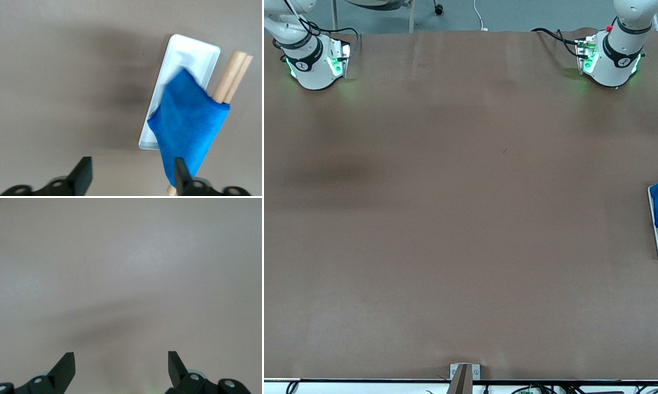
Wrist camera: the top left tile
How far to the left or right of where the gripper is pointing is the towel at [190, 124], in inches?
Right 3.0in
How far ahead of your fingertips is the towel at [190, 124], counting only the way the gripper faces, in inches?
3.9in
